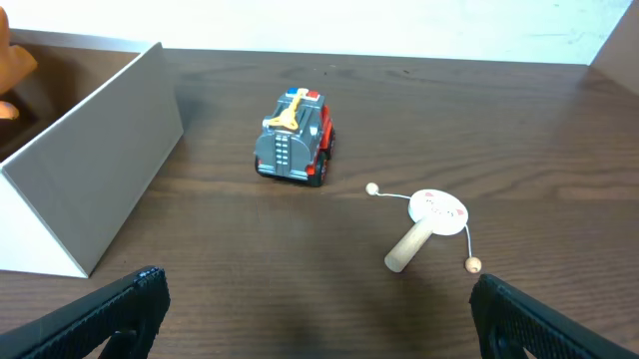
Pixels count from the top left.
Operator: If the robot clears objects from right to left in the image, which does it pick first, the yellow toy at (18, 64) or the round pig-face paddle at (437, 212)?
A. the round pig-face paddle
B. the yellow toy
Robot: A.
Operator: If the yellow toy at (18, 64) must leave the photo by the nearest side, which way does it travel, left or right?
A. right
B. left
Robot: B.
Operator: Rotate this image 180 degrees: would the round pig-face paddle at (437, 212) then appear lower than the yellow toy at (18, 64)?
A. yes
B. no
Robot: B.
